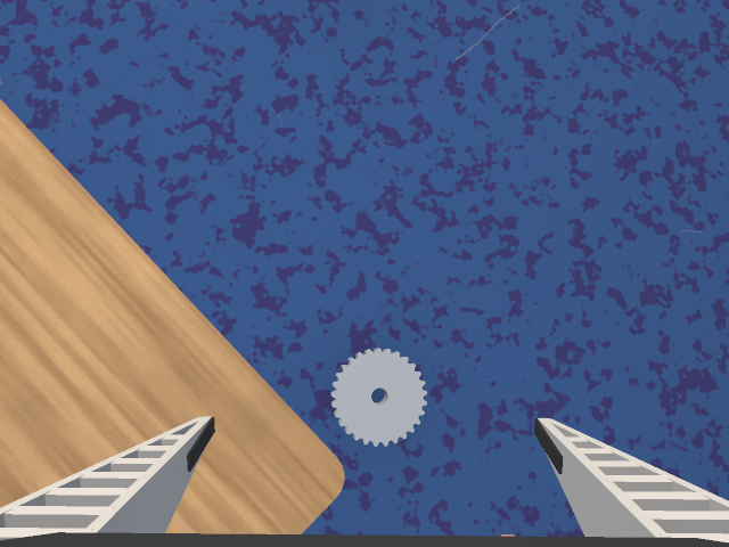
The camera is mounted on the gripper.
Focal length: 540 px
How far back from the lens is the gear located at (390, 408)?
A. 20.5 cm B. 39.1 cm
A
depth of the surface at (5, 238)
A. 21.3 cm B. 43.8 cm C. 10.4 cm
A
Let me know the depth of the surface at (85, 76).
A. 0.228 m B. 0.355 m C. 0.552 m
A
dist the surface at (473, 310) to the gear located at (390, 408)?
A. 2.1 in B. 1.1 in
A
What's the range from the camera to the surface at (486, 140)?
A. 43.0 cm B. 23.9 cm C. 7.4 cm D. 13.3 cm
B
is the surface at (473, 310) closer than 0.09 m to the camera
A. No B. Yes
A
